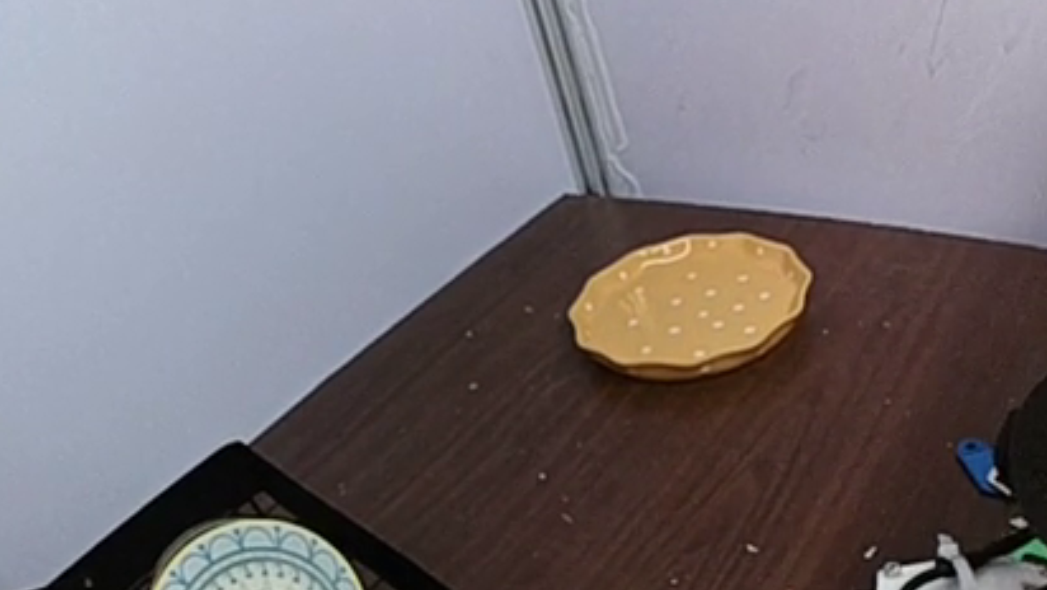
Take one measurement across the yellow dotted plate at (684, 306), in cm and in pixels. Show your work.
Physical span ≈ 19.3 cm
Edges: (574, 336), (808, 277)
Span in pixels = sqrt((808 - 574)^2 + (336 - 277)^2) = 241 px
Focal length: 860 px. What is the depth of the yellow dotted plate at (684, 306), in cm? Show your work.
Depth = focal length * physical span / span in pixels = 860 * 19.3 / 241 = 68.9 cm
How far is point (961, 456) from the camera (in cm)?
48.6
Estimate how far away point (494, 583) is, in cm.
51.4
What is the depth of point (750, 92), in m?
0.806
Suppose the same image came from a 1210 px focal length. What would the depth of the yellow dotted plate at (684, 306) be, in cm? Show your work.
Depth = focal length * physical span / span in pixels = 1210 * 19.3 / 241 = 96.9 cm
